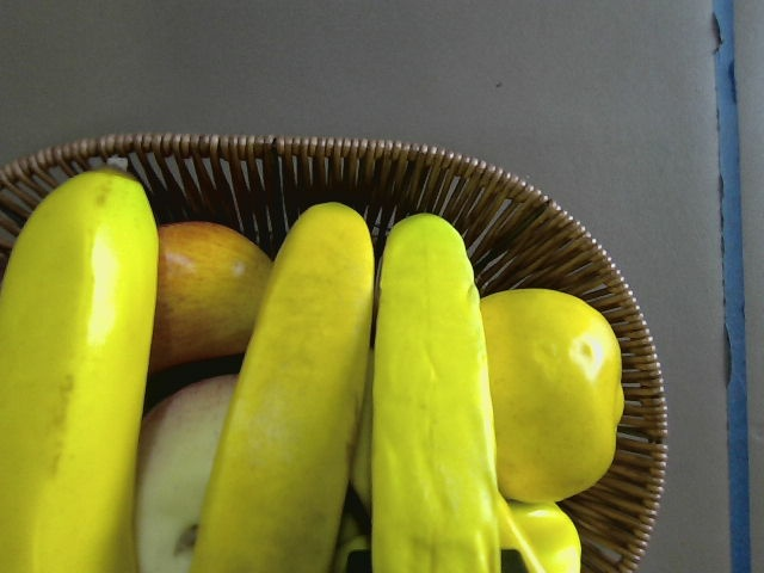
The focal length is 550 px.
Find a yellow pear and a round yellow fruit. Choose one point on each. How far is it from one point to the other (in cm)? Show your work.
Yellow pear: at (213, 269), depth: about 19.4 cm
Round yellow fruit: at (553, 346), depth: about 18.3 cm
Gap across the image: about 11.9 cm
Depth gap = 19.4 - 18.3 = 1.1 cm
Total distance = sqrt(gap across the image^2 + depth gap^2) = sqrt(11.9^2 + 1.1^2) = 12.0 cm
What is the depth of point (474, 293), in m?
0.145
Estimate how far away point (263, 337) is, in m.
0.160
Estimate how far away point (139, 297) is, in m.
0.165
